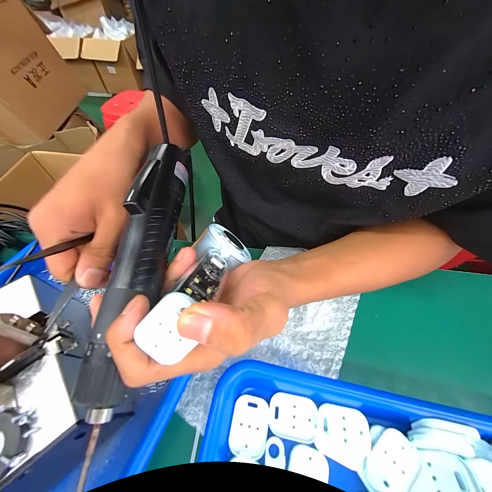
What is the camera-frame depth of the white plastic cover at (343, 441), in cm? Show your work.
Opposite edges: (347, 407), (348, 468)
Physical span across the line of sight ≈ 4.9 cm
Span in the image = √((348 - 347)² + (468 - 407)²) = 61 px
Focal length ≈ 220 px
Distance from the camera = focal length × physical span / span in the image = 220 × 4.9 / 61 = 17.7 cm
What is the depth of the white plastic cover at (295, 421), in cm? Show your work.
Opposite edges: (293, 394), (293, 441)
Physical span across the line of sight ≈ 3.9 cm
Span in the image = 441 - 394 = 47 px
Distance from the camera = focal length × physical span / span in the image = 220 × 3.9 / 47 = 18.3 cm
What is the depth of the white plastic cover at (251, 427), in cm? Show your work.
Opposite edges: (254, 396), (243, 458)
Physical span across the line of sight ≈ 5.2 cm
Span in the image = √((254 - 243)² + (458 - 396)²) = 63 px
Distance from the camera = focal length × physical span / span in the image = 220 × 5.2 / 63 = 18.2 cm
